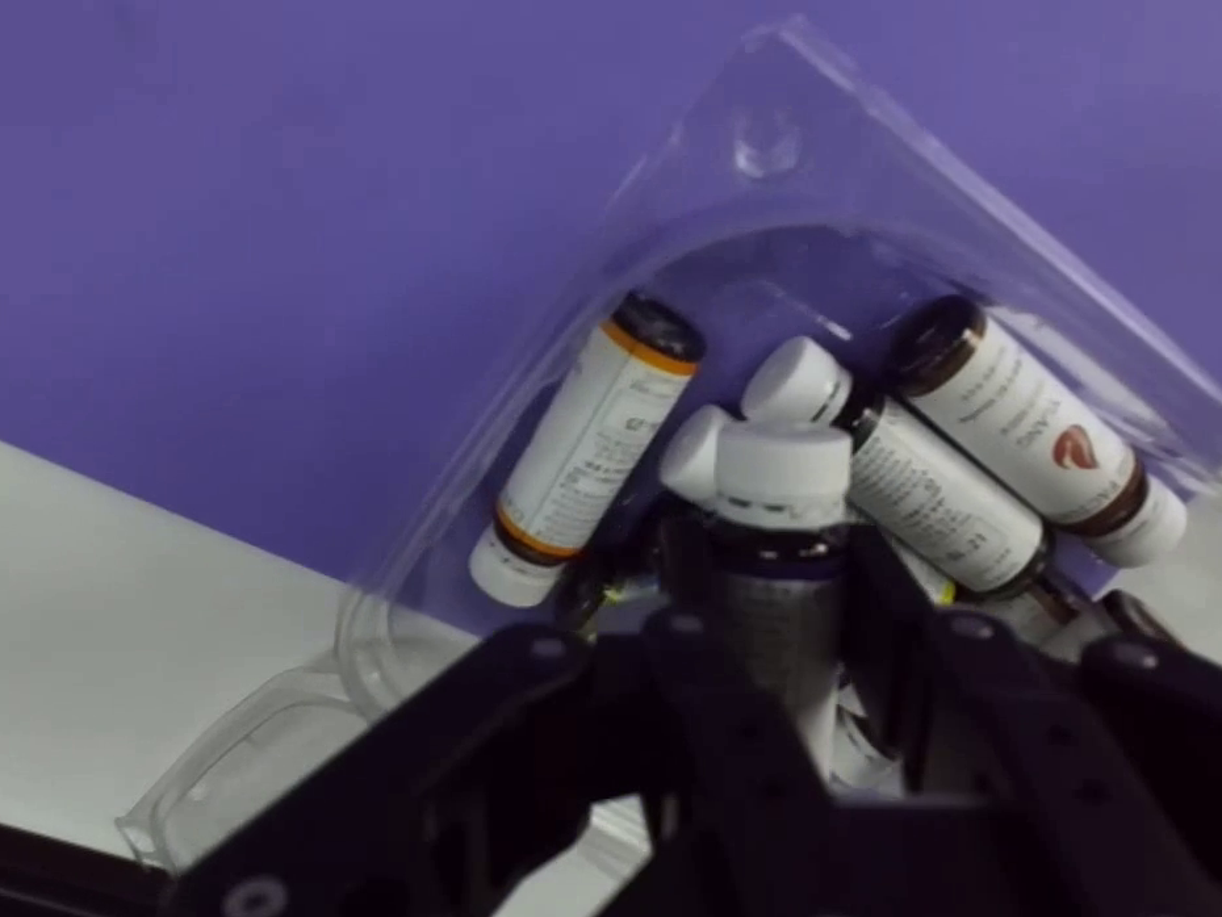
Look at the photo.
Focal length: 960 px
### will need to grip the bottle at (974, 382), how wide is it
0.023 meters

